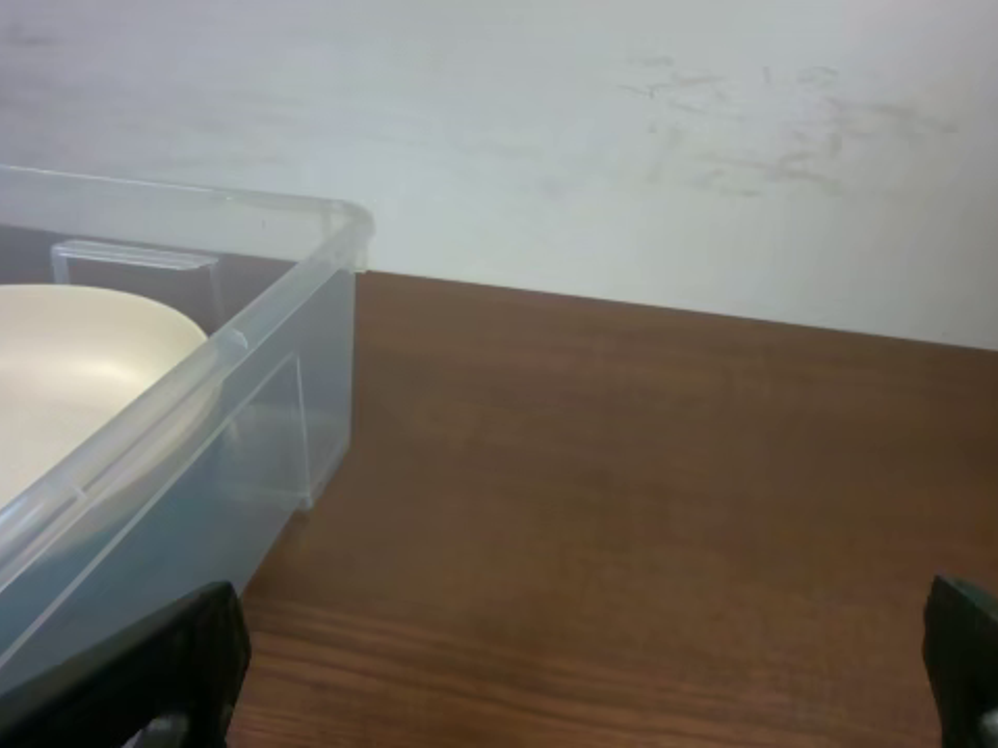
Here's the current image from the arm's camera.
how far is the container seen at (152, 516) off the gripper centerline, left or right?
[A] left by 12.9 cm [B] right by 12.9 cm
A
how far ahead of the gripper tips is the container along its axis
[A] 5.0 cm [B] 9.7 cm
B
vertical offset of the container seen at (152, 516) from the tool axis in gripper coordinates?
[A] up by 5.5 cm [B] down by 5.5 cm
B
